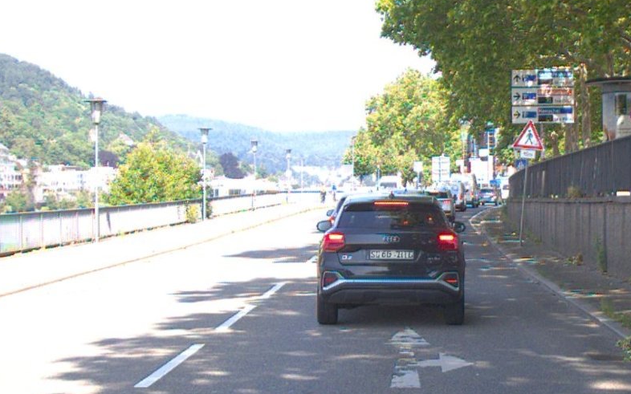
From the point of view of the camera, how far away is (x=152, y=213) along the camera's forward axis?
50907 millimetres

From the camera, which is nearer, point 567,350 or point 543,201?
point 567,350

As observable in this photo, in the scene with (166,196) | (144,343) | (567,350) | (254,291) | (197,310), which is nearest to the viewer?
(567,350)

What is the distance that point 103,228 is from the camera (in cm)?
4296

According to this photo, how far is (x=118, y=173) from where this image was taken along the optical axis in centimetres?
5698

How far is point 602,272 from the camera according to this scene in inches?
891

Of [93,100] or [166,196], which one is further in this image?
[166,196]

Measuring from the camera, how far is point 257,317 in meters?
16.1

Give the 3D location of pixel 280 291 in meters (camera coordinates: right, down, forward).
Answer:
(-0.53, 1.38, 19.90)

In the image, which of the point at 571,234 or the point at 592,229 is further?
the point at 571,234

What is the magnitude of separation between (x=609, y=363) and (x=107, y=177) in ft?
152

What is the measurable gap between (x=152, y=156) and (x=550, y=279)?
37408 mm

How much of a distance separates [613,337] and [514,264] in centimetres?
1323

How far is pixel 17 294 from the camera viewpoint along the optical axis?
22.3 metres

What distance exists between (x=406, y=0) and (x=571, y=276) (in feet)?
58.4

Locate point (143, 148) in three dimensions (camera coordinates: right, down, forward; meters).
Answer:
(-7.40, -2.01, 56.77)

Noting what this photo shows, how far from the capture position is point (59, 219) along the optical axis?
37.5 metres

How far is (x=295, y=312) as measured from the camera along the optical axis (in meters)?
16.6

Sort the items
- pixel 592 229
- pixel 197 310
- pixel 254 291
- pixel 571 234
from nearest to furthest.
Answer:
pixel 197 310 < pixel 254 291 < pixel 592 229 < pixel 571 234

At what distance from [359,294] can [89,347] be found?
319cm

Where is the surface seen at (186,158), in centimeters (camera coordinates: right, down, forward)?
(-629, -182, 6468)

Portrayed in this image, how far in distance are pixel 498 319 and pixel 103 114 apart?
1056 inches

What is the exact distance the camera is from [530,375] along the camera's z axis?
35.6 feet
